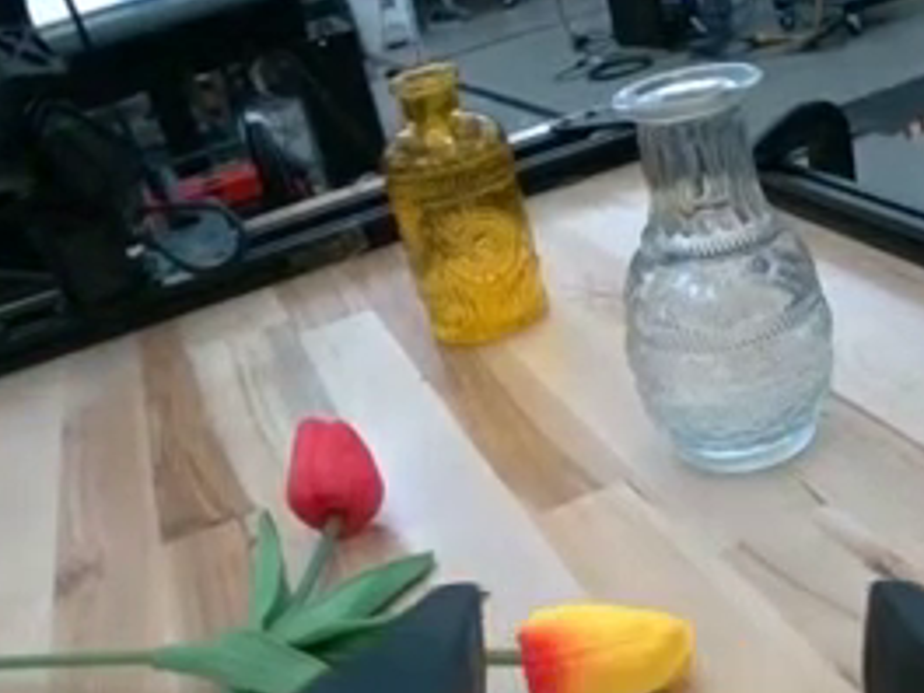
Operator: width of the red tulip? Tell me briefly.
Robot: I'd put it at 3.4 cm.
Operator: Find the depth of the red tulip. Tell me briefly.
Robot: It's roughly 41.3 cm from the lens.
